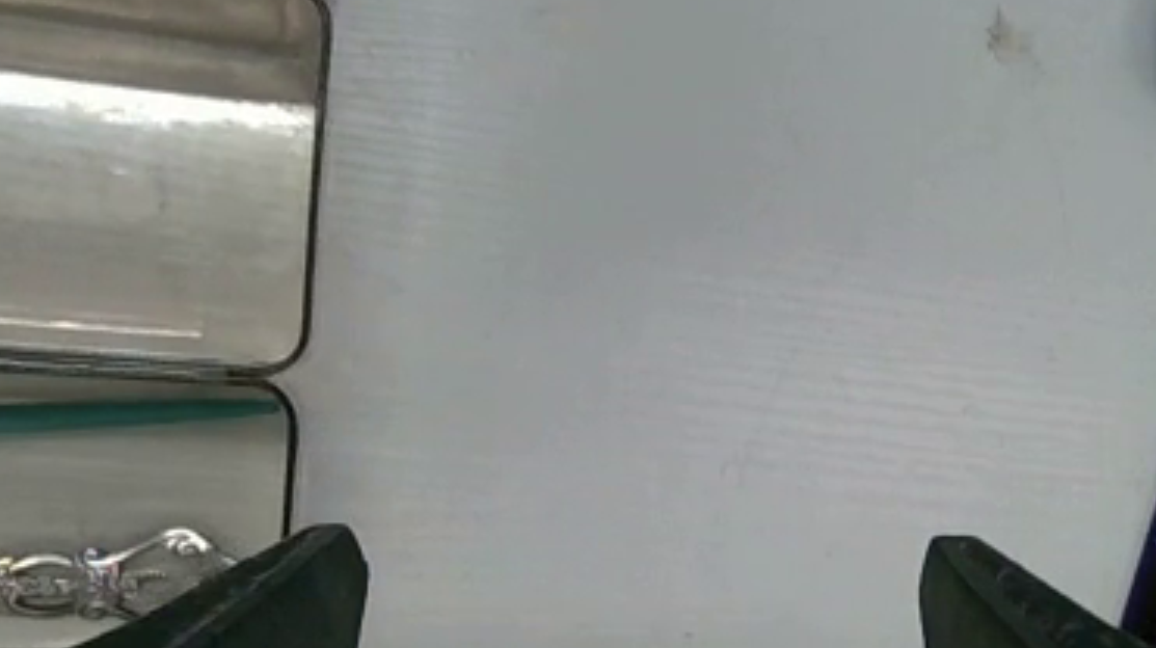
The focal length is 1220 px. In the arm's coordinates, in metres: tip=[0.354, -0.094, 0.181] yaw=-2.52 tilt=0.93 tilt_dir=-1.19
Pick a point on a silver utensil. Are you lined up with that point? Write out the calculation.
Silver utensil: at (45, 577)
Spot straight below the gripper: (463, 490)
Gap right in the picture: about -0.096 m
Gap up in the picture: about -0.020 m
Picture right, in the arm's axes = (cos(yaw), sin(yaw)) = (cos(-2.52), sin(-2.52)) = (-0.813, -0.582)
Picture up, in the arm's axes = (-sin(yaw), cos(yaw)) = (0.582, -0.813)
Move = gap right * picture right + gap up * picture up = -0.096 * (-0.813, -0.582) + (-0.020) * (0.582, -0.813) = (0.066, 0.072) m
Target = tip + move = (0.354, -0.094) + (0.066, 0.072) = (0.420, -0.022) m
Distance to move = sqrt(0.066^2 + 0.072^2) = 0.098 m
Lined up (within 0.02 m)? 0.098 >= 0.02, so no
